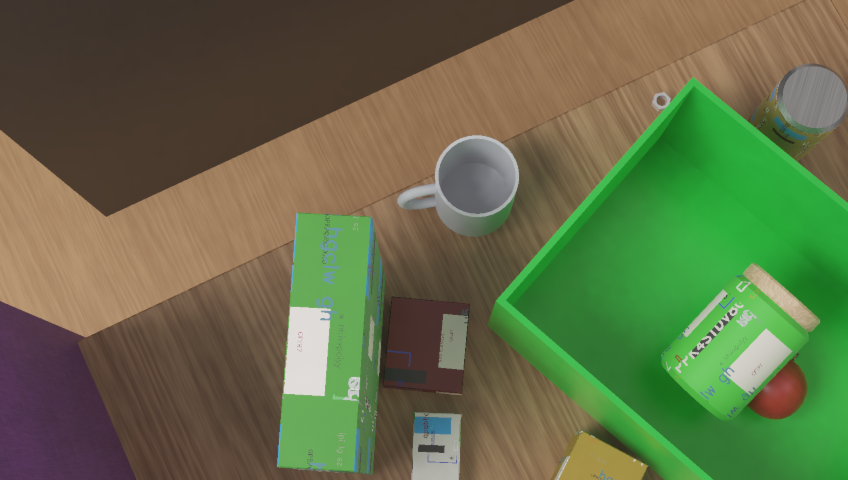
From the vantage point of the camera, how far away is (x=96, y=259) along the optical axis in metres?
1.909

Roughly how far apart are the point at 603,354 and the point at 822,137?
0.937 ft

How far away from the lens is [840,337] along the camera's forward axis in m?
1.225

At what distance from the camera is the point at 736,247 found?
124.2cm

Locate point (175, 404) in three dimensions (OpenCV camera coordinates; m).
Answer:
(-0.238, 0.157, 1.219)

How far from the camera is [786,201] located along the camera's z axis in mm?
1158

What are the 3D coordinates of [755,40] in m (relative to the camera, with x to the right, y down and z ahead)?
(0.334, -0.201, 1.284)

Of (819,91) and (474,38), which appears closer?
(819,91)

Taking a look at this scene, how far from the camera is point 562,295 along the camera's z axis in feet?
4.047

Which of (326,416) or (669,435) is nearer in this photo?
(326,416)

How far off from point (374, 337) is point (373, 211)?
7.63 inches

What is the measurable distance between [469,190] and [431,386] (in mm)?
198

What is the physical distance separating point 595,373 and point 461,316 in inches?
5.53

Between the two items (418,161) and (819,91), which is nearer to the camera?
(819,91)

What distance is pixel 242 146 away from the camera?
6.251ft

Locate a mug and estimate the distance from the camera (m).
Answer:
(470, 186), 1.253 m

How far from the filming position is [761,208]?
1.217 m

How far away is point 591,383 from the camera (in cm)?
105.1
